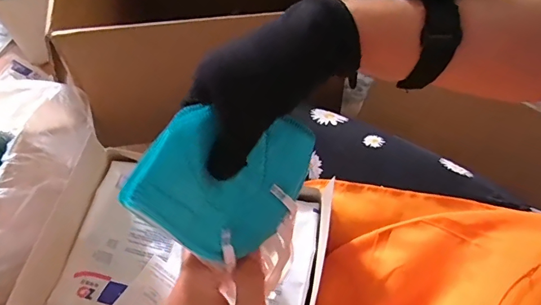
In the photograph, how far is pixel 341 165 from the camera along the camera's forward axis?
48.9 cm

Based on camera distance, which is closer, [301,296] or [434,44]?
[434,44]

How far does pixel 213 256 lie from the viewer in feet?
0.953

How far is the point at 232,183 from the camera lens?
294 millimetres

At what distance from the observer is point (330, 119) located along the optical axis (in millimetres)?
528

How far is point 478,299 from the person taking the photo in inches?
14.37

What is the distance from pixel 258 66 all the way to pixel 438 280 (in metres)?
0.276

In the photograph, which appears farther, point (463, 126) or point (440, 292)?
point (463, 126)

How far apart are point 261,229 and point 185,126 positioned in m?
0.095

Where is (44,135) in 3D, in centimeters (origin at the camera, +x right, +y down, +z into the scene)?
(-26.8, -2.0, 50.0)

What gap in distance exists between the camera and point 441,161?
483mm

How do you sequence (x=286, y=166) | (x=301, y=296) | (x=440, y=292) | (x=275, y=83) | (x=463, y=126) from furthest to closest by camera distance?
1. (x=463, y=126)
2. (x=301, y=296)
3. (x=440, y=292)
4. (x=286, y=166)
5. (x=275, y=83)

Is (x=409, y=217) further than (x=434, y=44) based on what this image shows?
Yes

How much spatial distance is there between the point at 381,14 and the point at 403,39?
25mm

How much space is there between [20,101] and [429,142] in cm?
52.5

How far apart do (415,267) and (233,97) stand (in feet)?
0.841

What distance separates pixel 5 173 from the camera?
0.454 meters

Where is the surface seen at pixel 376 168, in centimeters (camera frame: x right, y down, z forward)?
(12.0, 1.8, 47.7)

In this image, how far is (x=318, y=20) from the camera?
272mm

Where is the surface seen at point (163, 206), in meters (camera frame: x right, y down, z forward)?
(-0.067, 0.034, 0.265)

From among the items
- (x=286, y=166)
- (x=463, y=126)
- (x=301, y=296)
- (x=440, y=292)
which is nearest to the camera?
(x=286, y=166)

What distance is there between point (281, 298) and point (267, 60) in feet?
0.877

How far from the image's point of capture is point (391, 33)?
0.966 feet
